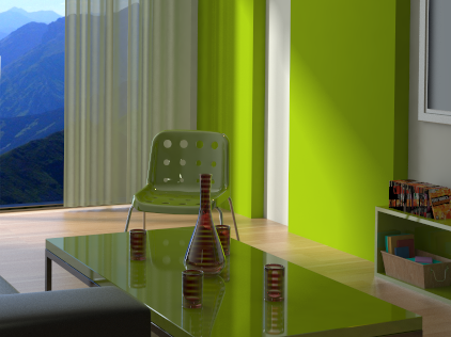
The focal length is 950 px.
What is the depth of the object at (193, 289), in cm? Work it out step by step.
Opposite edges: (192, 269), (192, 308)
Physical span ≈ 13.7 cm
Span in the image = 308 - 269 = 39 px
Distance = focal length · physical span / span in the image = 950 · 13.7 / 39 = 333.7 cm
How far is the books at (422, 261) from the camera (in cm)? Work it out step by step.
Opposite edges: (405, 260), (439, 260)
Physical span ≈ 17.4 cm
Span in the image = 439 - 405 = 34 px
Distance = focal length · physical span / span in the image = 950 · 17.4 / 34 = 486.2 cm
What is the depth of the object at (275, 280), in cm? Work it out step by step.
Opposite edges: (274, 263), (274, 302)
Physical span ≈ 13.9 cm
Span in the image = 302 - 263 = 39 px
Distance = focal length · physical span / span in the image = 950 · 13.9 / 39 = 338.6 cm
